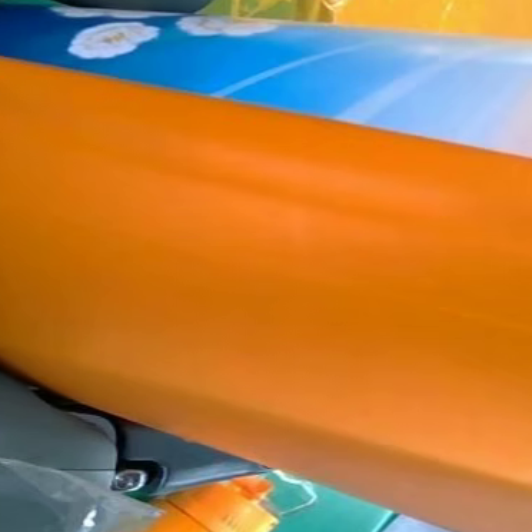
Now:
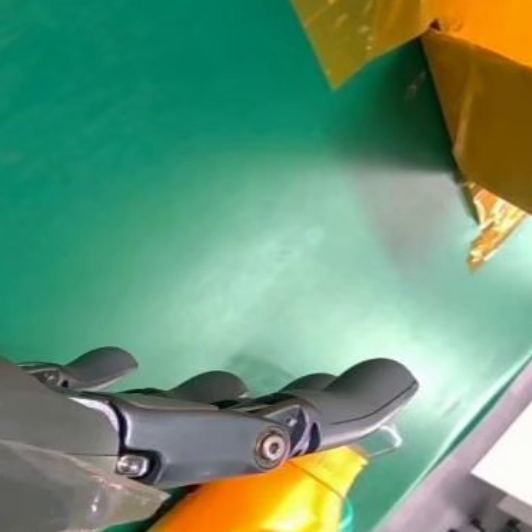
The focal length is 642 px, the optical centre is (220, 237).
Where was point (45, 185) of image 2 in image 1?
out of view
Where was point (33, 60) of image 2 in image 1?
out of view
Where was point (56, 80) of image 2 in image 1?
out of view
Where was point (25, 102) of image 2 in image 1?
out of view
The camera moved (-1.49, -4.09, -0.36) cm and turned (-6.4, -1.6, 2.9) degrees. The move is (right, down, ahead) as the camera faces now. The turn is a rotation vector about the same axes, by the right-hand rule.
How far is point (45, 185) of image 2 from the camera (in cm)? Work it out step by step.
Same point in image 1: out of view, so can't triangulate
Depth by eye ≈ 6.7 cm
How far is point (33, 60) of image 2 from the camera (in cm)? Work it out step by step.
Same point in image 1: out of view, so can't triangulate
Depth by eye ≈ 6.2 cm
